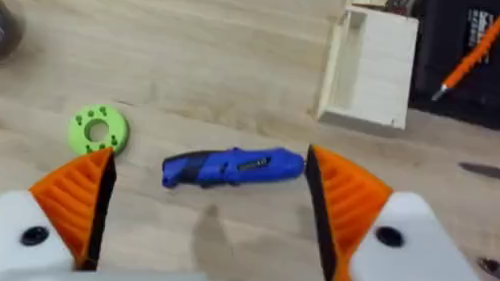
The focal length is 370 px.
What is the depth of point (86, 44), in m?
0.62
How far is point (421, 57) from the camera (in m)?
0.54
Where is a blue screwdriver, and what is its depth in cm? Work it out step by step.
Location: (208, 169)
Edge pixels: (232, 149), (234, 185)
Size in pixels = sqrt((234 - 232)^2 + (185 - 149)^2) = 36 px
True size: about 5.2 cm
Distance from the camera = focal length * true size / size in pixels = 370 * 5.2 / 36 = 53.4 cm
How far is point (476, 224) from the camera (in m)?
0.53
